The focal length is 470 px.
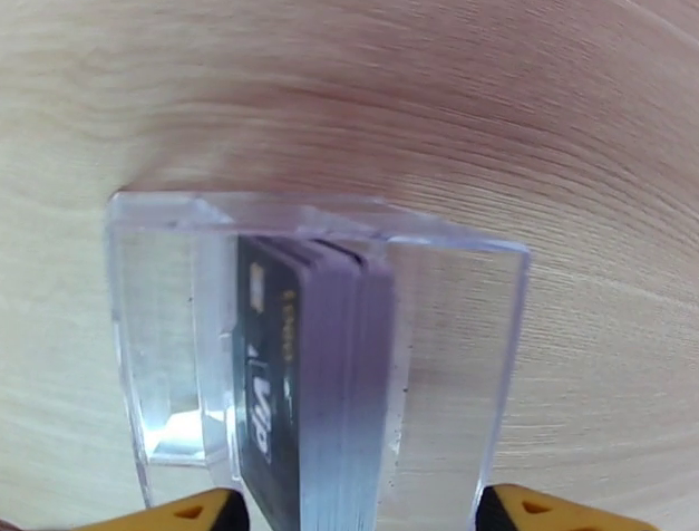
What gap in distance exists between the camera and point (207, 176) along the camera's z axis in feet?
0.487

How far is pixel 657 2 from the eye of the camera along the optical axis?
0.496ft

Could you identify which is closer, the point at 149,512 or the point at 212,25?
the point at 149,512

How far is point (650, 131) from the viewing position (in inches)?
6.49

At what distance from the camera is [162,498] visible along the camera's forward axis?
6.86 inches

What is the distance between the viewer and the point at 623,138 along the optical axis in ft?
0.538

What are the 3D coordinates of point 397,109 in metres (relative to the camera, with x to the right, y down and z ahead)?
(0.016, -0.052, 0.151)

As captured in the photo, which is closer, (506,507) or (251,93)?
(506,507)

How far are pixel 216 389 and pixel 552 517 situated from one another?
0.422ft

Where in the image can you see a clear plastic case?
(453,374)

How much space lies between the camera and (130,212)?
14.7cm

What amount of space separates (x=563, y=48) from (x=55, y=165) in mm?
193

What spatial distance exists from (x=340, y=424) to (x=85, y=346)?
0.117 metres

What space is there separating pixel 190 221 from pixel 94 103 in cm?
5.6

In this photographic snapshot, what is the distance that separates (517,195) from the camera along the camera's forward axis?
16.3 cm

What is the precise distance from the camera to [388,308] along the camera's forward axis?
91 mm

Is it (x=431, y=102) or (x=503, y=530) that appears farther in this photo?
(x=431, y=102)

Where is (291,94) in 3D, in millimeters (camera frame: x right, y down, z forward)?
(-19, -56, 146)
